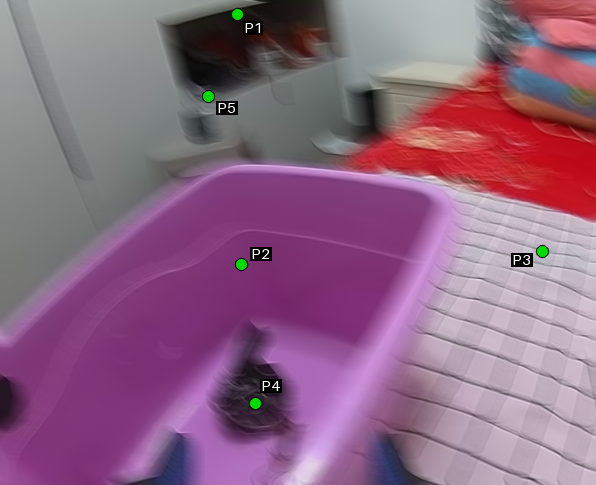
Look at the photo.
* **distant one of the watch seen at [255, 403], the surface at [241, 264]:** the surface at [241, 264]
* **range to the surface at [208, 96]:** 70.8 inches
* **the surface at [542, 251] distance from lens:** 21.5 inches
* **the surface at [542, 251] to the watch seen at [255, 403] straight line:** 17.2 inches
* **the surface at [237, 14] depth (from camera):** 87.1 inches
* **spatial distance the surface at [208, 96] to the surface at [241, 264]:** 59.9 inches
